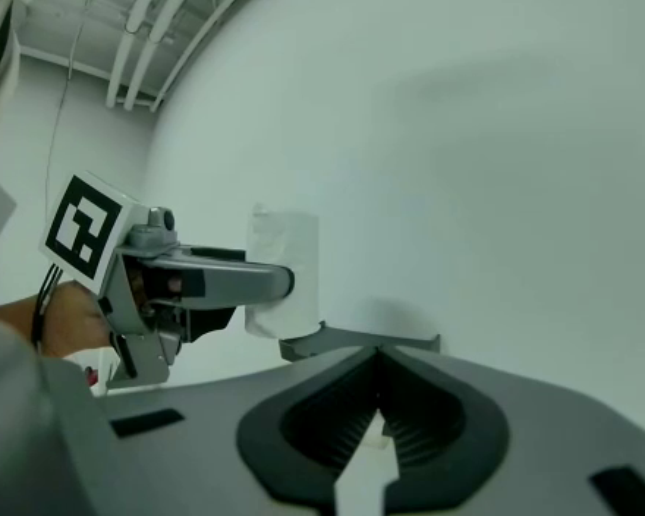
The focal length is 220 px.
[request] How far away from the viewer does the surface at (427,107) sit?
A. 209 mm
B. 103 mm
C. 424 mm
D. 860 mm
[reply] A.
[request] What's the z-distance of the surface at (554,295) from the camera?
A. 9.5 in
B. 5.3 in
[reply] B.
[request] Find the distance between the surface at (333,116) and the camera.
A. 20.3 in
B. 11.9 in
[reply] B.
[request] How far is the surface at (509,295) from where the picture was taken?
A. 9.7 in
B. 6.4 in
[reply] B.
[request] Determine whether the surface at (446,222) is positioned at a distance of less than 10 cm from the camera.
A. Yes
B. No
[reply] B.
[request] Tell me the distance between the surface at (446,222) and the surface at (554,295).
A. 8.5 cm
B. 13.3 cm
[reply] B.
